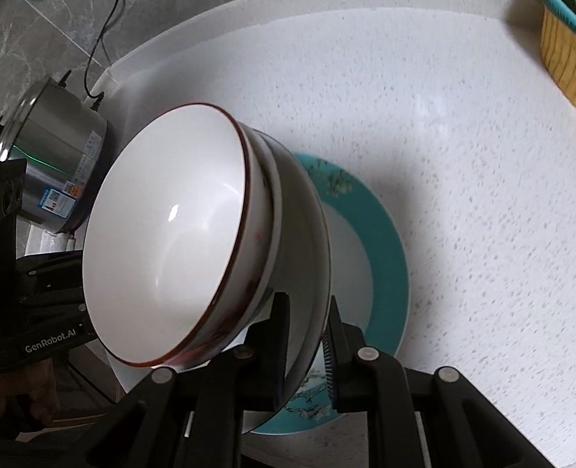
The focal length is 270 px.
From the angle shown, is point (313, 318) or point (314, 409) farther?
point (314, 409)

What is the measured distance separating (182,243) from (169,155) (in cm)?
5.4

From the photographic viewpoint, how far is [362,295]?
163 mm

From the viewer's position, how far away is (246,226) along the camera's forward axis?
85mm

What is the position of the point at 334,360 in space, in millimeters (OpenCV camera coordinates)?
(15, 40, 78)

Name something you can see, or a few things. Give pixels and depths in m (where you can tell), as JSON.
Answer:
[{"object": "steel cooker", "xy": [49, 159]}, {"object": "teal plate", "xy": [384, 246], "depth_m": 0.153}, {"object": "red-rimmed bowl", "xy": [162, 237], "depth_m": 0.154}]

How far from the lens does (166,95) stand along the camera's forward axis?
1.240 feet

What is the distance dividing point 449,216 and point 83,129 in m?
0.504

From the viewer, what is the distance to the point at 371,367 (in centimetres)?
7.0

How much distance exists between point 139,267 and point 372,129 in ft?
0.713

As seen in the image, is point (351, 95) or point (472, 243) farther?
point (351, 95)

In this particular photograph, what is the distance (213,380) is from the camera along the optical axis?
0.066 metres

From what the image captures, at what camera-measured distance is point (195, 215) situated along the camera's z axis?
0.507 ft

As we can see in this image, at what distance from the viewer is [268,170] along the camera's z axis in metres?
0.101

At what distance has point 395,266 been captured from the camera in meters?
0.145

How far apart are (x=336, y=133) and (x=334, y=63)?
11.1 cm

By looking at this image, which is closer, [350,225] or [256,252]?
[256,252]

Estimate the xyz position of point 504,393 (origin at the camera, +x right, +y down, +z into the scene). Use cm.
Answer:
(16.1, 12.1, 12.2)
